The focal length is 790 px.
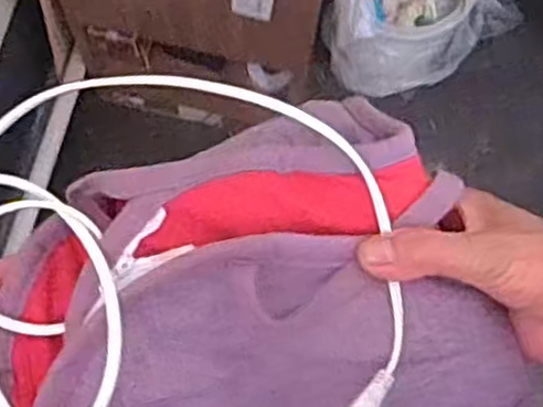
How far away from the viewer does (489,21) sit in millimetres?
1301

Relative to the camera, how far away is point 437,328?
361mm

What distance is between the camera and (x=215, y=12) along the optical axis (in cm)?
103.0

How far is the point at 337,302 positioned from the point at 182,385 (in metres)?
0.08

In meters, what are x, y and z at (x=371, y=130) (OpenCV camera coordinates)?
(0.051, -0.038, 0.416)

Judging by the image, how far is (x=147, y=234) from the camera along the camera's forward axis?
347 millimetres

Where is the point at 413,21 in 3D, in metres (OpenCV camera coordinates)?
(0.213, -0.276, 1.227)

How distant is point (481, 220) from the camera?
393 millimetres

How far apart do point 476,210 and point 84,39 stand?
916 mm

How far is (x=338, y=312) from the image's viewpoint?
1.172 feet

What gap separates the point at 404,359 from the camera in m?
0.36

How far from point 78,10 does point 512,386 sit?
89.4cm

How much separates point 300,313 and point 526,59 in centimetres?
127.1

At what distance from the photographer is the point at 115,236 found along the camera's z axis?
1.140ft

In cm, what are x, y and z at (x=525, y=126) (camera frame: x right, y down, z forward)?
(46.8, -14.3, 151.8)

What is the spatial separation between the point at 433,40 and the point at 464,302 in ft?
3.24

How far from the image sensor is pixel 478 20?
129.7 cm
